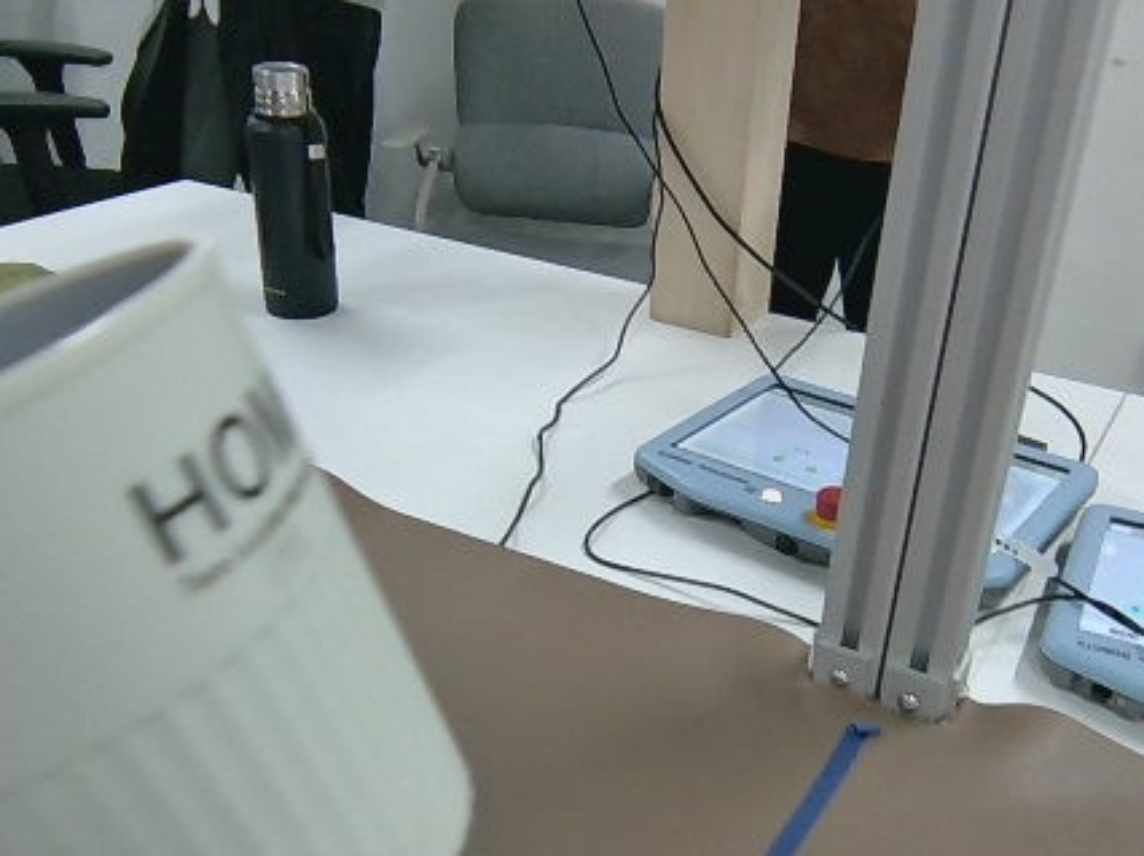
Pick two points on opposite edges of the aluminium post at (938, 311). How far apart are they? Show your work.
Actual span: about 6.4 cm
Endpoints: (874, 301), (1044, 329)
Apparent span = sqrt((1044 - 874)^2 + (329 - 301)^2) = 172 px
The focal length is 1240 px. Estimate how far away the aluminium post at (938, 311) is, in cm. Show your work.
Distance = focal length * actual span / apparent span = 1240 * 6.4 / 172 = 46.1 cm
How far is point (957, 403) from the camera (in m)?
0.481
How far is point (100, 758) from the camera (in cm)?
13.5
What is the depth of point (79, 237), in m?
1.386
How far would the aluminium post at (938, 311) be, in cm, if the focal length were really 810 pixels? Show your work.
Distance = focal length * actual span / apparent span = 810 * 6.4 / 172 = 30.1 cm
